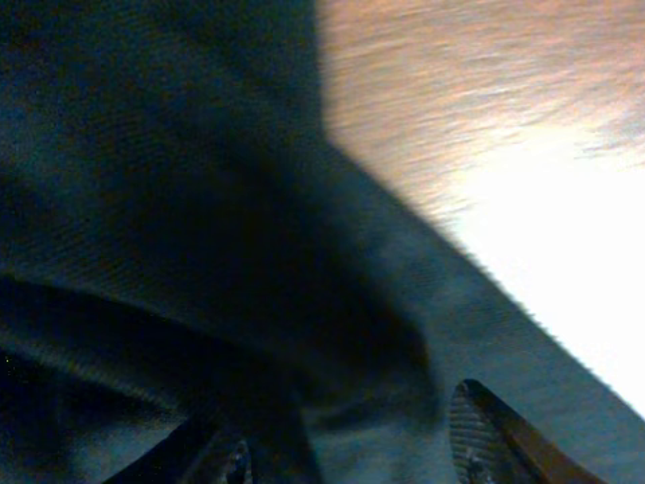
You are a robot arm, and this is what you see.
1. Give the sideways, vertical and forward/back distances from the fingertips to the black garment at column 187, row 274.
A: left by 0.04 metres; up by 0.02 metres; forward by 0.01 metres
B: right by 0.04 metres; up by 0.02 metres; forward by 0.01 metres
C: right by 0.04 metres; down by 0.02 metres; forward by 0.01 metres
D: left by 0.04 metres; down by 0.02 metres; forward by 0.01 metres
A
